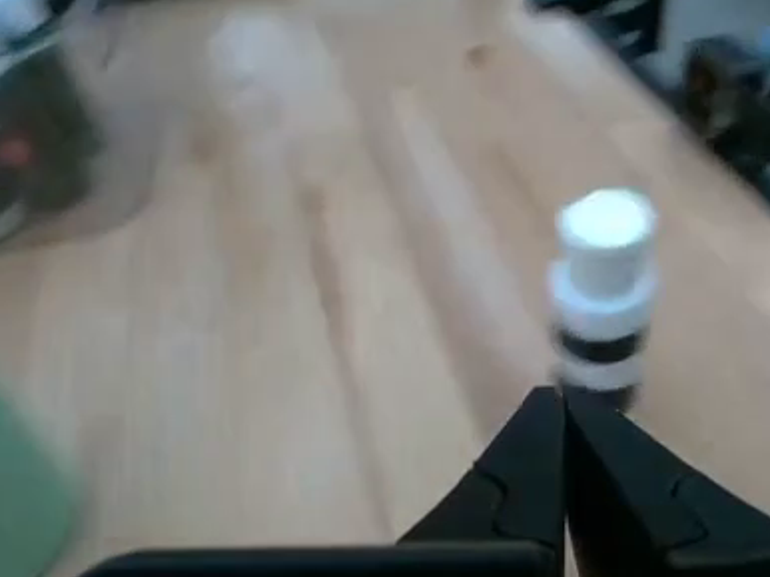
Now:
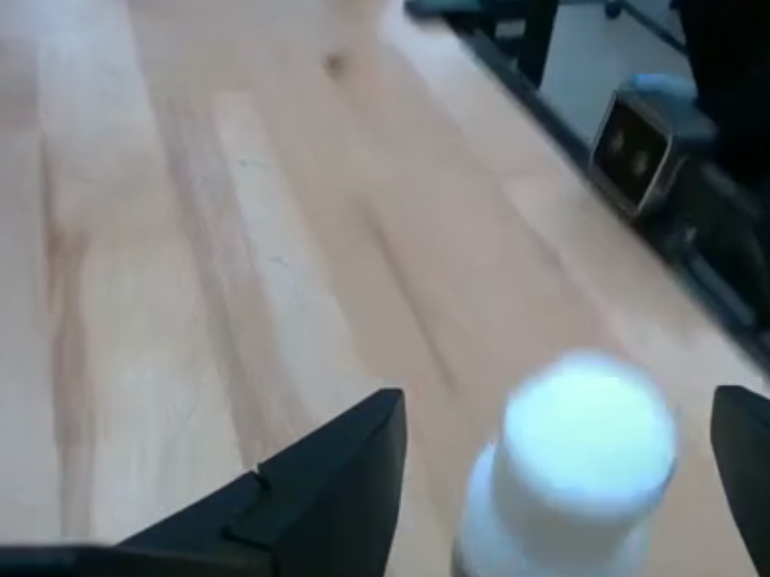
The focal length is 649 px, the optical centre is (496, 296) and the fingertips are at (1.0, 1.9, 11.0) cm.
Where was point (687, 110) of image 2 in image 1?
[740, 54]
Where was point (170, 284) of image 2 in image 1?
[377, 217]
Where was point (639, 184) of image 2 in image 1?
[708, 115]
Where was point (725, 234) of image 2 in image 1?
out of view
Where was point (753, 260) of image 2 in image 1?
out of view
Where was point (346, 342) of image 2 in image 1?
[490, 240]
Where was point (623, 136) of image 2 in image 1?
[702, 81]
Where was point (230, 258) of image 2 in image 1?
[412, 196]
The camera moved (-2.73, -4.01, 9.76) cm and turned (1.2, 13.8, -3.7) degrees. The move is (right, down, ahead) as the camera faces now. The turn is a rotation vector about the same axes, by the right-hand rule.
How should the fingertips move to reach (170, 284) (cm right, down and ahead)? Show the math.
Match in image 1: (377, 217)
Lens distortion: small
Without the rotation = (377, 217) rotated by (-1.2, -13.8, 3.7) degrees = (211, 212)
Shift in y = 212 - 284 = -72 px
Pixels from centre = 212 - 296 = -84 px
Depth = (focal length * move down - pixels from centre * move ahead) / shift = (649 * (-4.01) - (-84) * 9.76) / (-72) = (-2602.49 - (-819.84)) / (-72) = -1782.65 / (-72) = 24.8 cm
Right of the camera = (x - centre x) * depth / focal length = (170 - 496) * 24.8 / 649 = -12.5 cm
Down from the camera = (y - centre y) * depth / focal length = (284 - 296) * 24.8 / 649 = -0.5 cm
From the fingertips = (right, down, depth) - fingertips = (-12.5, -0.5, 24.8) - (1.0, 1.9, 11.0) = (-13.5, -2.4, 13.8) cm
Between the fingers? no
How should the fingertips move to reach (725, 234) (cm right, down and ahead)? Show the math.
Match in image 1: out of view, so can't triangulate
Depth ≈ 27.8 cm
Right of the camera = (x - centre x) * depth / focal length = (725 - 496) * 27.8 / 649 = 9.8 cm
Down from the camera = (y - centre y) * depth / focal length = (234 - 296) * 27.8 / 649 = -2.7 cm
From the fingertips = (right, down, depth) - fingertips = (9.8, -2.7, 27.8) - (1.0, 1.9, 11.0) = (8.8, -4.6, 16.8) cm
Between the fingers? no
